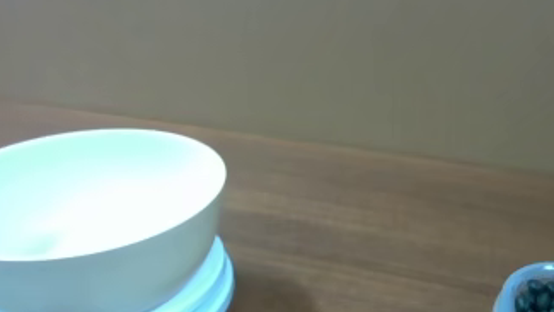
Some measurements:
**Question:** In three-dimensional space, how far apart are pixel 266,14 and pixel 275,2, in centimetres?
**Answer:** 1.8

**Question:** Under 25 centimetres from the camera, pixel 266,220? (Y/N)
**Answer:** N

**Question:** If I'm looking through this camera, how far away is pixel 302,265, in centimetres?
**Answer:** 44.0

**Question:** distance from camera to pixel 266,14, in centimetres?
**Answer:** 63.3

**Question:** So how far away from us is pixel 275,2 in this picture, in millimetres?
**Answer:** 623

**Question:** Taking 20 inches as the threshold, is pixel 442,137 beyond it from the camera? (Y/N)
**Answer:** Y

